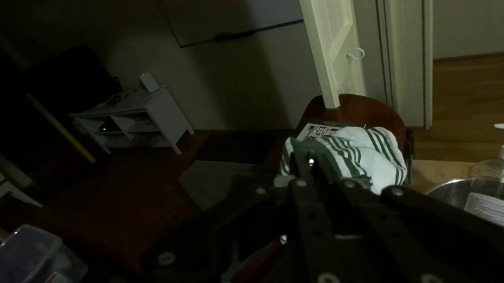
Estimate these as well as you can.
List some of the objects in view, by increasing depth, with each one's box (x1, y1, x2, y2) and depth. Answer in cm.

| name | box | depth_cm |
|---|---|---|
| metal bowl | [426, 178, 504, 209] | 54.8 |
| white door | [299, 0, 366, 108] | 77.3 |
| book | [293, 119, 366, 141] | 78.2 |
| clear plastic container | [0, 224, 87, 283] | 164.1 |
| white speaker | [139, 72, 159, 93] | 276.0 |
| white tv stand | [70, 85, 194, 154] | 292.8 |
| black television | [23, 44, 121, 116] | 293.0 |

